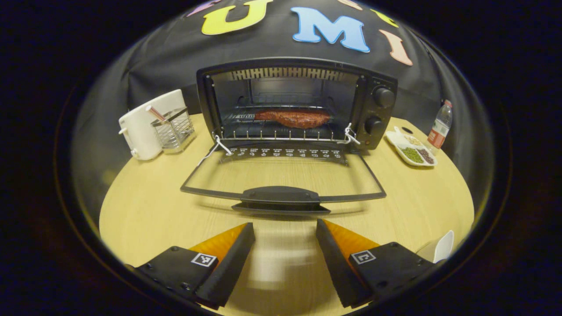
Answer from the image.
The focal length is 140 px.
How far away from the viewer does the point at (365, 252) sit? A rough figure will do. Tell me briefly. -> Roughly 0.06 m from the viewpoint.
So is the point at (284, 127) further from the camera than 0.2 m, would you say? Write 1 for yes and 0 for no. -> 1
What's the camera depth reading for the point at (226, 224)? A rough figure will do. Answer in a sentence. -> Its depth is about 0.17 m.
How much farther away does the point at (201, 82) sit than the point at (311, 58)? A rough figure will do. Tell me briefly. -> Roughly 0.03 m.
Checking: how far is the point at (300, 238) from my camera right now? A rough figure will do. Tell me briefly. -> Close to 0.15 m.
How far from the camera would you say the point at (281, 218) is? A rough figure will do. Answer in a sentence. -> The camera is 0.18 m from the point at (281, 218).
